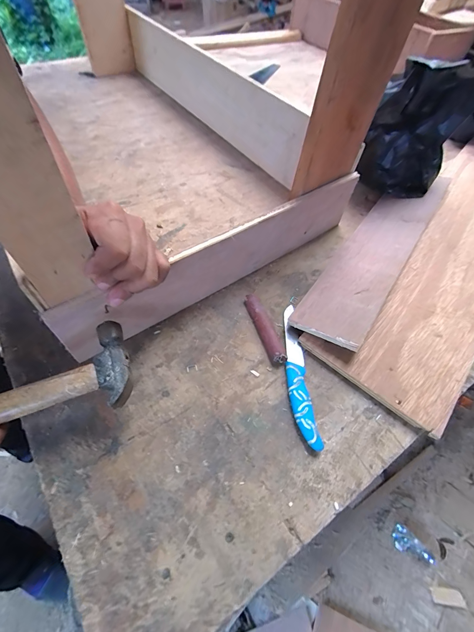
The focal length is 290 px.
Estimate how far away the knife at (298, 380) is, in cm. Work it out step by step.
Edge pixels: (285, 308), (317, 453)
Actual size parallel to the image plane ~ 17.8 cm
Apparent size = sqrt((317 - 285)**2 + (453 - 308)**2) = 148 px
Depth = focal length * actual size / apparent size = 290 * 17.8 / 148 = 34.9 cm
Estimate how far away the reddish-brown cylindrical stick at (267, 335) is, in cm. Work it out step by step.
Edge pixels: (250, 294), (282, 365)
Actual size parallel to the image plane ~ 10.0 cm
Apparent size = sqrt((282 - 250)**2 + (365 - 294)**2) = 78 px
Depth = focal length * actual size / apparent size = 290 * 10.0 / 78 = 37.2 cm
